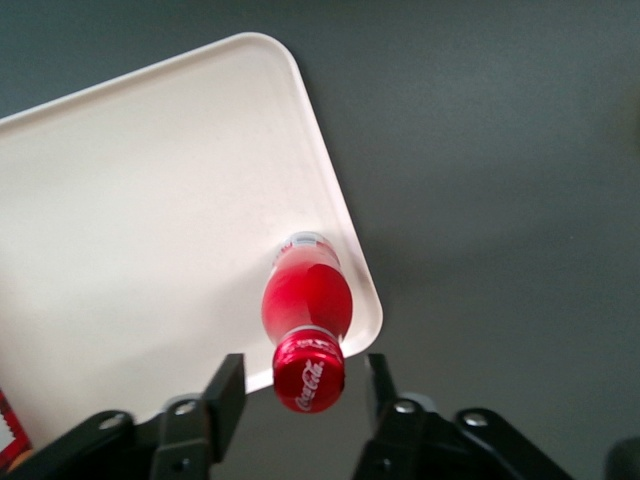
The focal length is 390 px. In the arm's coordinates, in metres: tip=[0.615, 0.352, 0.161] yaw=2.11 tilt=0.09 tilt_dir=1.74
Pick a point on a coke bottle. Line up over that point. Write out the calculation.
Coke bottle: at (305, 309)
Going straight down, the gripper lands at: (300, 372)
Gap right in the image ≈ 0.004 m
Gap up in the image ≈ 0.016 m
Image right, in the arm's axes = (cos(yaw), sin(yaw)) = (cos(2.11), sin(2.11)) = (-0.513, 0.858)
Image up, in the arm's axes = (-sin(yaw), cos(yaw)) = (-0.858, -0.513)
Move = gap right * image right + gap up * image up = 0.004 * (-0.513, 0.858) + 0.016 * (-0.858, -0.513) = (-0.016, -0.005) m
New position = tip + move = (0.615, 0.352) + (-0.016, -0.005) = (0.599, 0.347) m
Length of the move = sqrt((-0.016)^2 + (-0.005)^2) = 0.017 m
Lined up before moving (within 0.02 m)? 0.017 < 0.02, so yes
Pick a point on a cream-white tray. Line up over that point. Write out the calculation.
Cream-white tray: at (150, 230)
Going straight down, the gripper lands at: (300, 372)
Gap right in the image ≈ -0.116 m
Gap up in the image ≈ 0.039 m
Image right, in the arm's axes = (cos(yaw), sin(yaw)) = (cos(2.11), sin(2.11)) = (-0.513, 0.858)
Image up, in the arm's axes = (-sin(yaw), cos(yaw)) = (-0.858, -0.513)
Move = gap right * image right + gap up * image up = -0.116 * (-0.513, 0.858) + 0.039 * (-0.858, -0.513) = (0.026, -0.120) m
New position = tip + move = (0.615, 0.352) + (0.026, -0.120) = (0.641, 0.232) m
Length of the move = sqrt(0.026^2 + (-0.120)^2) = 0.123 m
Lined up before moving (within 0.02 m)? 0.123 >= 0.02, so no
